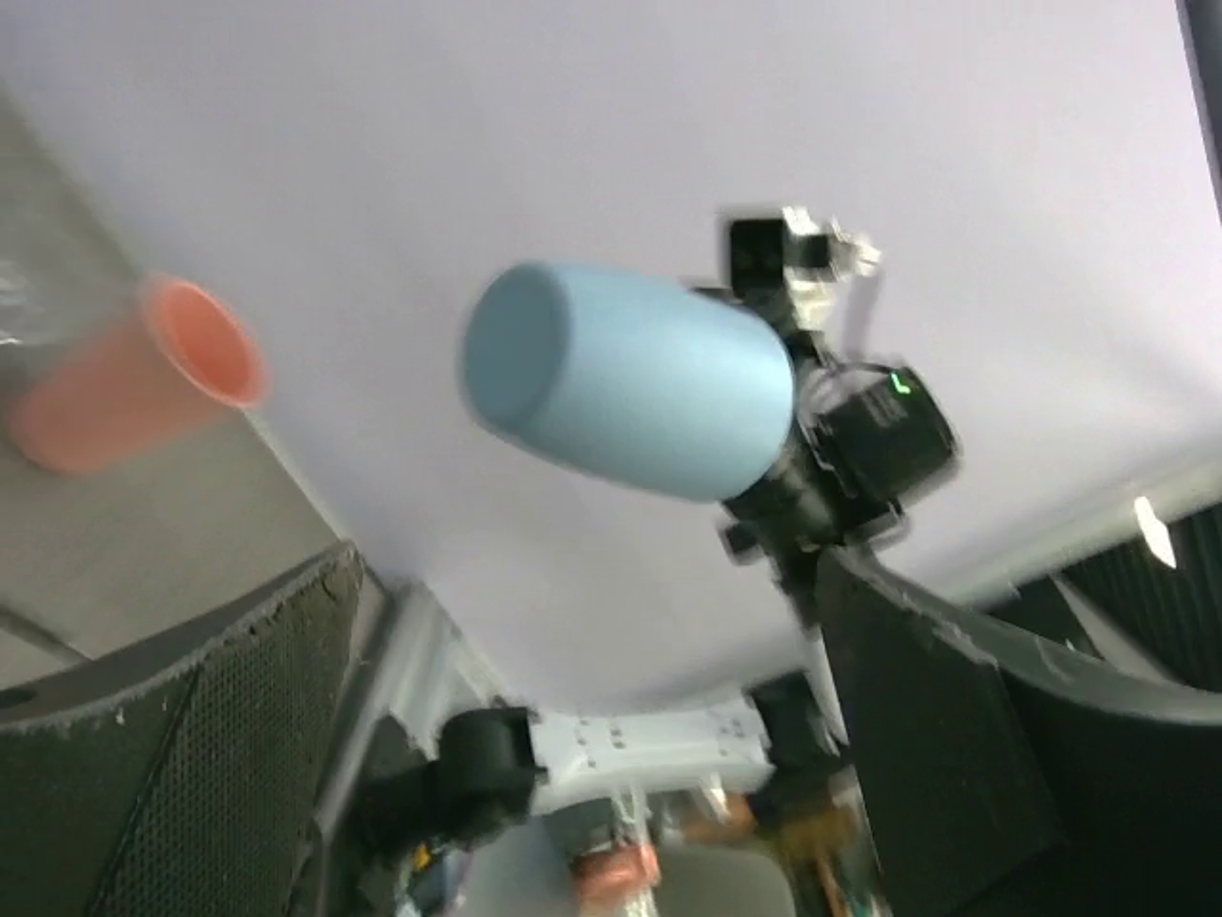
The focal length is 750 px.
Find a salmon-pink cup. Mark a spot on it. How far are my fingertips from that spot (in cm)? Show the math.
Where the fingertips would meet: at (596, 554), depth ≈ 14.9 cm
Salmon-pink cup: at (180, 363), depth ≈ 42.2 cm
Ahead = object depth − fingertip depth = 42.2 − 14.9 = 27.3 cm
Right of the fingertips ≈ -24.2 cm
Down from the fingertips ≈ -7.4 cm
Total distance = √(ahead² + right² + down²) = √(27.3² + (-24.2)² + (-7.4)²) = 37.2 cm
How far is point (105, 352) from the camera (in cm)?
41.6
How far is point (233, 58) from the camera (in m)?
0.635
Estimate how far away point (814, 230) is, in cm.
35.7
